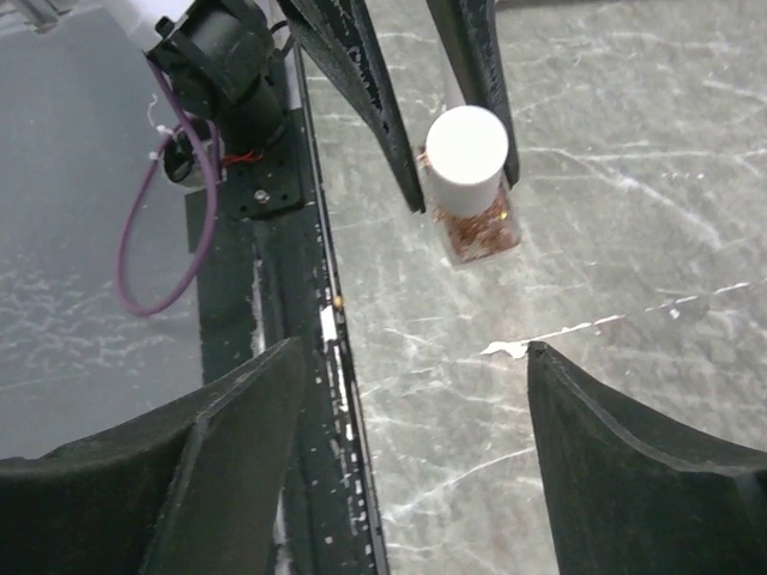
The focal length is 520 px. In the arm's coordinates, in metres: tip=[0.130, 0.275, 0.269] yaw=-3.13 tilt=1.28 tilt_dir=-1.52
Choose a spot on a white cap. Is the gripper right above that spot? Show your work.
White cap: pixel (465, 140)
Spot straight below the gripper: (470, 447)
Error right in the picture: about 0.021 m
Error up in the picture: about 0.023 m
Picture right, in the arm's axes = (cos(yaw), sin(yaw)) = (cos(-3.13), sin(-3.13)) = (-1.000, -0.012)
Picture up, in the arm's axes = (-sin(yaw), cos(yaw)) = (0.012, -1.000)
Move = error right * picture right + error up * picture up = 0.021 * (-1.000, -0.012) + 0.023 * (0.012, -1.000) = (-0.021, -0.023) m
Goal = tip + move = (0.130, 0.275) + (-0.021, -0.023) = (0.109, 0.252) m
Distance to move = sqrt((-0.021)^2 + (-0.023)^2) = 0.031 m
Lined up (within 0.02 m)? 0.031 >= 0.02, so no
